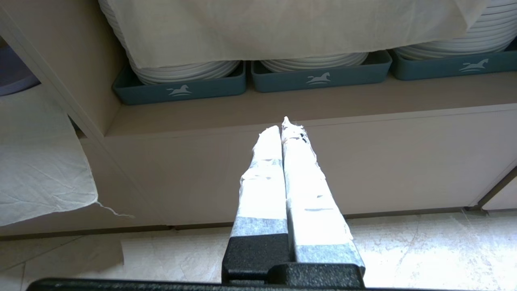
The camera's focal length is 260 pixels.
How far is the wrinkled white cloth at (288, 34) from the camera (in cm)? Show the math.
Real size ≈ 54.2 cm
Edges: (122, 34), (463, 34)
Size in pixels = 463 − 122 = 341 px
Depth = focal length × real size / size in pixels = 260 × 54.2 / 341 = 41.3 cm
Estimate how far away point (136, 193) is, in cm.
59.0
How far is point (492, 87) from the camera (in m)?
0.45
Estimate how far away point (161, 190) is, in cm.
58.2
